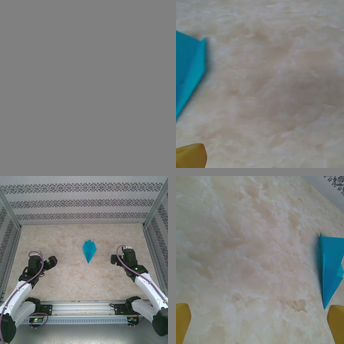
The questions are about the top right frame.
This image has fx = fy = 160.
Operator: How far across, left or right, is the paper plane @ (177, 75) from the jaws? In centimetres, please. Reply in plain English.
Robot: Laterally, the paper plane @ (177, 75) lies away from the gripper tips by 19 centimetres left.
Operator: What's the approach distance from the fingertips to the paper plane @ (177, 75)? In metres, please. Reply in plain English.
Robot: Looking down the gripper's axis, the fingertips are behind the paper plane @ (177, 75) by 0.20 metres.
